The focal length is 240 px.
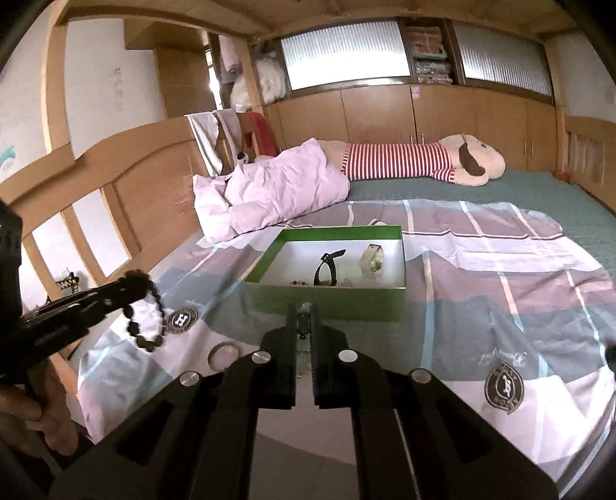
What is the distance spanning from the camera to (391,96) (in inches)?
39.78

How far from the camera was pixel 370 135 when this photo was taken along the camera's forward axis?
1.165 meters

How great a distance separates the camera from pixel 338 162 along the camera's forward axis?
1054 millimetres

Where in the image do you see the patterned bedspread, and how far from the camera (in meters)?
(501, 300), 0.314 meters

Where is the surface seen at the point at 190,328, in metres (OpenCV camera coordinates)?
(-0.233, 0.159, 0.427)

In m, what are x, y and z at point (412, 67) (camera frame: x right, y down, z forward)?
(0.609, -1.027, 0.928)

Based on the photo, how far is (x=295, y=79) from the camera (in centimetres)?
115.8

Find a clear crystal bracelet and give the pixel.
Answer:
[304,321]

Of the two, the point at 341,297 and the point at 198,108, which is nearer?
the point at 341,297

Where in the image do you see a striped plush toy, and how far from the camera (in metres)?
(424, 162), 0.928 metres

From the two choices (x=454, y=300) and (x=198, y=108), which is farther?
(x=198, y=108)

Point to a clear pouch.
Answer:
(372,260)

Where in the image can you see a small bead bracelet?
[298, 283]

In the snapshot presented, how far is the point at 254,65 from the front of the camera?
1.062m

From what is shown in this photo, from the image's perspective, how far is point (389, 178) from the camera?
3.351ft

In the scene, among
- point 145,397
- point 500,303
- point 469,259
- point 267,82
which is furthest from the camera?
point 267,82

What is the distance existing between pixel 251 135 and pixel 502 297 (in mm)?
1288

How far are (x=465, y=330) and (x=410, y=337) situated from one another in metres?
0.094

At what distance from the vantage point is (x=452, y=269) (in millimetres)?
392

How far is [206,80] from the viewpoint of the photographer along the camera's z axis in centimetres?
213.7

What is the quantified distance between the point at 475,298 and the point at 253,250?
1.829ft

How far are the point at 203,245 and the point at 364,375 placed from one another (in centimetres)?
78.1

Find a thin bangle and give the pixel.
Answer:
(223, 352)
